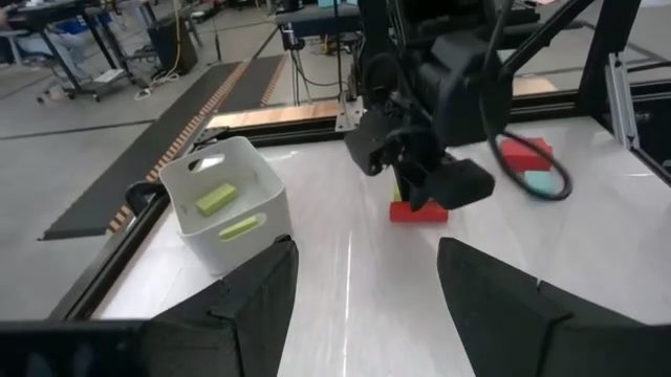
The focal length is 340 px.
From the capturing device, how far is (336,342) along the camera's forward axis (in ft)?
1.096

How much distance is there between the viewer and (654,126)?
0.564 meters

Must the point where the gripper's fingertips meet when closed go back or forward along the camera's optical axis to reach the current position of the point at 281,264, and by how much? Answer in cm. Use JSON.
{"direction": "back", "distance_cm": 2.5}

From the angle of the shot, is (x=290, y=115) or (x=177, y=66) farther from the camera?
(x=177, y=66)

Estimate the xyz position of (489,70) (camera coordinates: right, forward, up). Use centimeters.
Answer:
(10.2, 22.8, 8.2)

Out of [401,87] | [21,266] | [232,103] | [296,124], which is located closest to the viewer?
[401,87]

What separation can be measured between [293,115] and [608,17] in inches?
21.83

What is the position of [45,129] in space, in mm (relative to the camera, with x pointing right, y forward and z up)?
(-3134, 3591, 672)

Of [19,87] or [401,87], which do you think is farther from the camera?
[19,87]

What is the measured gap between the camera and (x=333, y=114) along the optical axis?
70.5 centimetres

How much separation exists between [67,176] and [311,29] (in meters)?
2.728

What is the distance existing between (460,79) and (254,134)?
0.550 meters

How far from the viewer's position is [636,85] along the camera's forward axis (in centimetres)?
57.2

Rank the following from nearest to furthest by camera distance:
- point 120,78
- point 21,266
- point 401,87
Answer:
1. point 401,87
2. point 21,266
3. point 120,78

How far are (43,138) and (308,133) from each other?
13.251ft

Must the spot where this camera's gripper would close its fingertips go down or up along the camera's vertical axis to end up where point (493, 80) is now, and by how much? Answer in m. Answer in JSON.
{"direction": "up", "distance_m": 0.096}

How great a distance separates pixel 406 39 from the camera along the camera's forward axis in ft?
0.877

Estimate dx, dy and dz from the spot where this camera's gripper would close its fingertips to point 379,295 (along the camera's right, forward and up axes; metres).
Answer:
(0.034, 0.258, -0.094)

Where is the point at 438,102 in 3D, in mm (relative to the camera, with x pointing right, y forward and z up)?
(71, 240, 64)

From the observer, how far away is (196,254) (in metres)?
0.405

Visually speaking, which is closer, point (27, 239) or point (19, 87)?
point (27, 239)

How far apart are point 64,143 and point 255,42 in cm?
244.7

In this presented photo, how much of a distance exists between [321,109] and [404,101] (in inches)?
17.18

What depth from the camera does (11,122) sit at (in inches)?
156.38

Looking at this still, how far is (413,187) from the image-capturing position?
36.1cm

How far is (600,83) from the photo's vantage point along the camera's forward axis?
1.723ft

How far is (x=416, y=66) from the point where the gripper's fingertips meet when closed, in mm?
208
